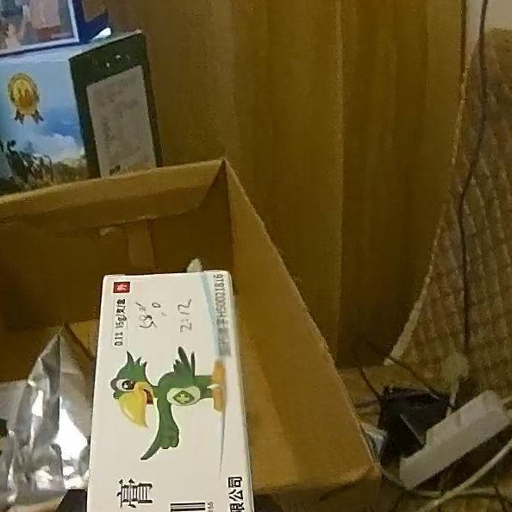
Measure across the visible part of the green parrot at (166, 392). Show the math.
Real size ≈ 2.6 cm
Opposite edges: (123, 412), (223, 368)
Size in pixels = √((223 − 123)² + (412 − 368)²) = 109 px
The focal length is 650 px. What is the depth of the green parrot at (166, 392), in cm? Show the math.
Depth = focal length × real size ÷ size in pixels = 650 × 2.6 ÷ 109 = 15.5 cm
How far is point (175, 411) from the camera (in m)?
0.15
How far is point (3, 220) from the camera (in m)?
0.49
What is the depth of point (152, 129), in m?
0.70
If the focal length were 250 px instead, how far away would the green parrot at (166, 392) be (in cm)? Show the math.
Depth = focal length × real size ÷ size in pixels = 250 × 2.6 ÷ 109 = 6.0 cm
